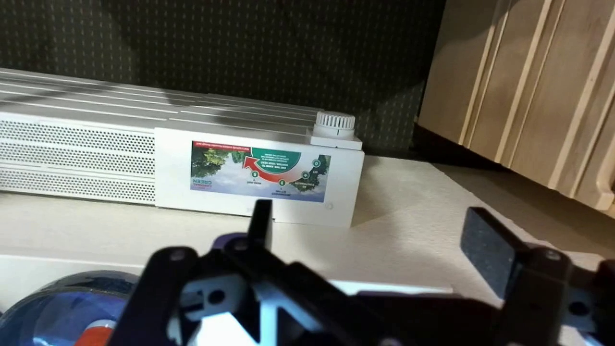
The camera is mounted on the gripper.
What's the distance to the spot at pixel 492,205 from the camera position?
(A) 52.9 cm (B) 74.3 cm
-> B
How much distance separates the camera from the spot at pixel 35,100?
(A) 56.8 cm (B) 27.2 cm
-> A
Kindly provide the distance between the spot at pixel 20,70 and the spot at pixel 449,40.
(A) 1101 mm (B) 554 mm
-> A
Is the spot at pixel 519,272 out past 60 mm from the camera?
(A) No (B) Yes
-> B
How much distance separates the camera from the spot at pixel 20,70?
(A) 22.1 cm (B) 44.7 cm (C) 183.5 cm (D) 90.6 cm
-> D
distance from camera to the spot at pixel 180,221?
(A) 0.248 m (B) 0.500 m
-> B
